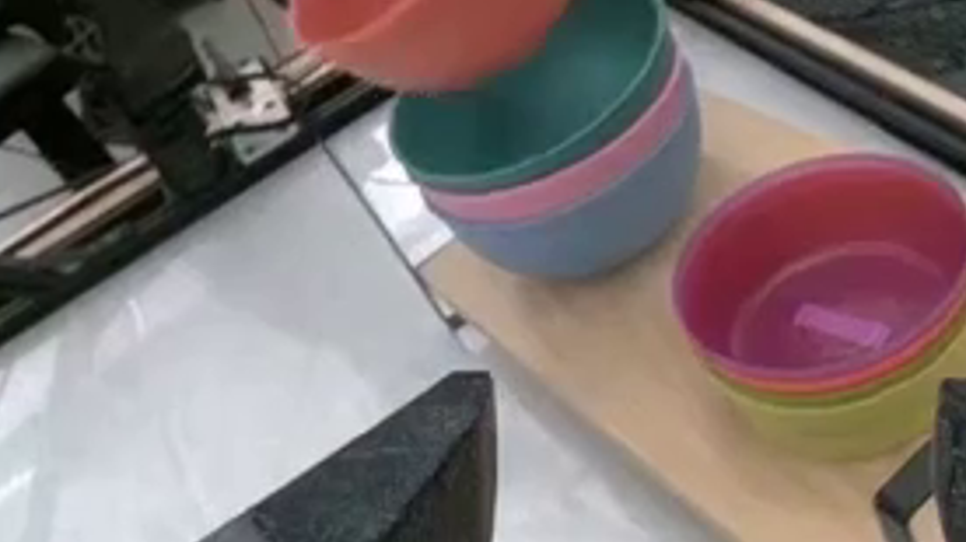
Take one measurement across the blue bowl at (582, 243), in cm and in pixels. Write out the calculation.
Physical size ≈ 11.5 cm
Edge pixels: (487, 262), (698, 158)
Apparent size = √((698 - 487)² + (262 - 158)²) = 235 px
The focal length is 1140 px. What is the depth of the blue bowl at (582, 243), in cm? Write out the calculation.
Depth = focal length · physical size / apparent size = 1140 · 11.5 / 235 = 55.8 cm
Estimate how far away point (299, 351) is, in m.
0.720
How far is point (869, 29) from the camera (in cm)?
124.3
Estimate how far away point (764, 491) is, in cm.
44.9
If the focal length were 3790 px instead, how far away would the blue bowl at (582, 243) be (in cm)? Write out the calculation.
Depth = focal length · physical size / apparent size = 3790 · 11.5 / 235 = 185.5 cm
